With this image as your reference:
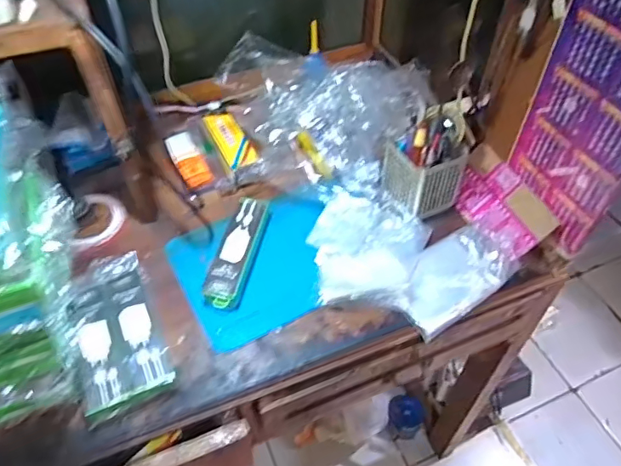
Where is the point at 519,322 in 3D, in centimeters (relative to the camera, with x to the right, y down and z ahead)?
(29.1, 12.5, 69.3)

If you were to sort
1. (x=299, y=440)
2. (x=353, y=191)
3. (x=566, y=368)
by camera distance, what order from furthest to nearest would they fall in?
(x=566, y=368) > (x=299, y=440) > (x=353, y=191)

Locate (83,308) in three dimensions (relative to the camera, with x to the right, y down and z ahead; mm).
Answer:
(-263, 87, 577)

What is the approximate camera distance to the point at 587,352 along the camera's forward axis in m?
1.437

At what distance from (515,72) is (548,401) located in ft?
3.443

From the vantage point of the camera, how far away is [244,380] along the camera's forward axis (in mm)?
563

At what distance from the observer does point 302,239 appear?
68.2 centimetres

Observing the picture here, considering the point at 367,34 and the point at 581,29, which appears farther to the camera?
the point at 367,34

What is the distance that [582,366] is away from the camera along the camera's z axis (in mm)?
1412

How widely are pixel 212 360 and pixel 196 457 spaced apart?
103mm

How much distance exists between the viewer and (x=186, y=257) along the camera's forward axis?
2.184ft

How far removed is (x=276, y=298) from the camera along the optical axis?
0.628 meters

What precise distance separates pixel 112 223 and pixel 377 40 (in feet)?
1.844

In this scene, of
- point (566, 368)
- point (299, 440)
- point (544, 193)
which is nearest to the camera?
point (544, 193)

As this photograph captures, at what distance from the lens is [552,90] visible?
1.855ft

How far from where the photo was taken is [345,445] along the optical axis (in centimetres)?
119.9

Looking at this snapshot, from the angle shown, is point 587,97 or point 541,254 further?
point 541,254

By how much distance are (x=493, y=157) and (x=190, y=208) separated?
435mm

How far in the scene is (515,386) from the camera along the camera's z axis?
1.199 metres

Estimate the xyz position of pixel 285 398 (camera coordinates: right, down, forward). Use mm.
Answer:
(-30, 195, 588)

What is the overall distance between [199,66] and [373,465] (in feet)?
3.218

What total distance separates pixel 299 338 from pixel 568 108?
40.3 cm

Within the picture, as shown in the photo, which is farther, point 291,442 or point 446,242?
point 291,442
